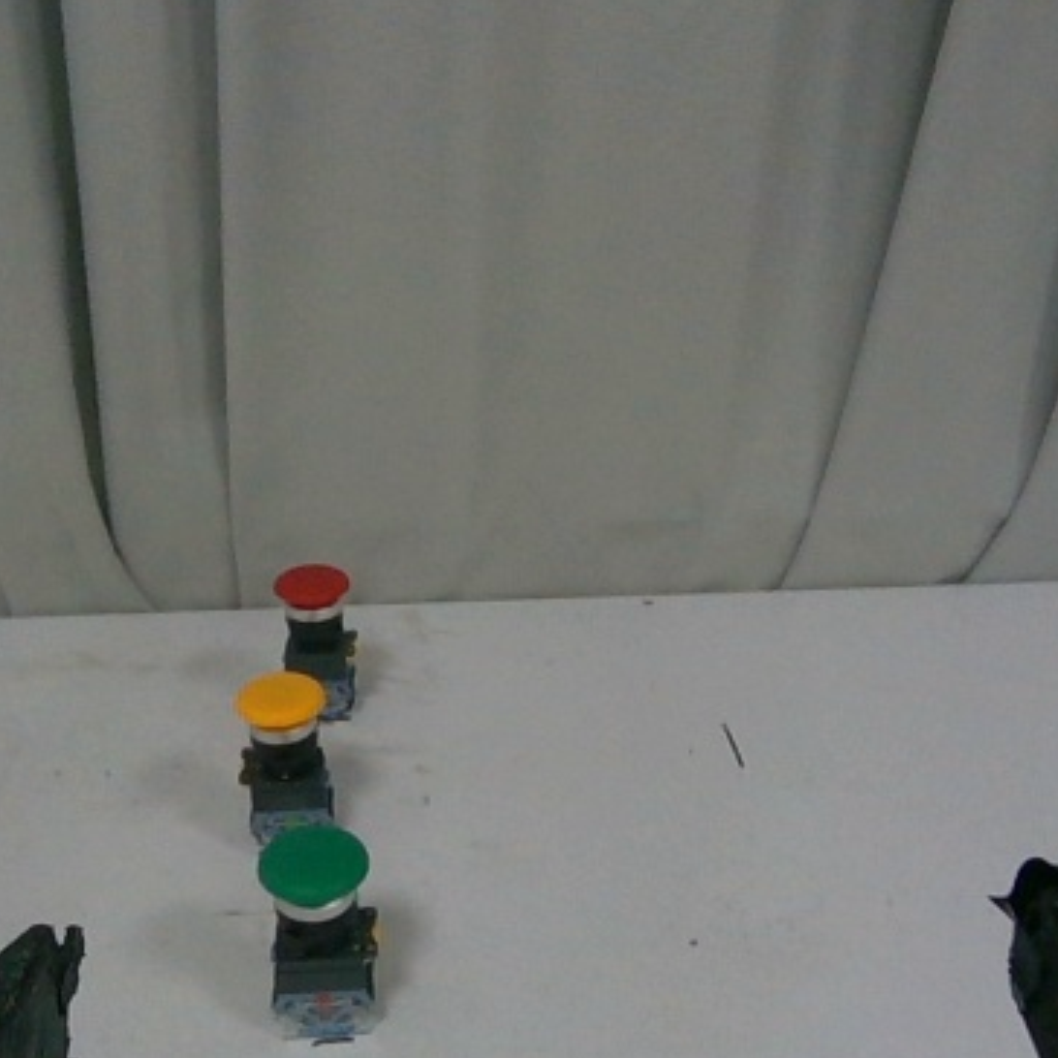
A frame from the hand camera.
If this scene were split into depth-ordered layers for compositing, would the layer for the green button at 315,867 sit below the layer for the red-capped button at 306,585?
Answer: No
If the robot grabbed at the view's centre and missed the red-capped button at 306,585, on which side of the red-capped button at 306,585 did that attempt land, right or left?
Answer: Right
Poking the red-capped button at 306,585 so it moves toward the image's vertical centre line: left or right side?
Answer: Left
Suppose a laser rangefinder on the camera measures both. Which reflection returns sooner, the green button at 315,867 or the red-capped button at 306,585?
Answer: The green button
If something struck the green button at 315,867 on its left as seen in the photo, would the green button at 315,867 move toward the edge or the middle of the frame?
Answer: The middle
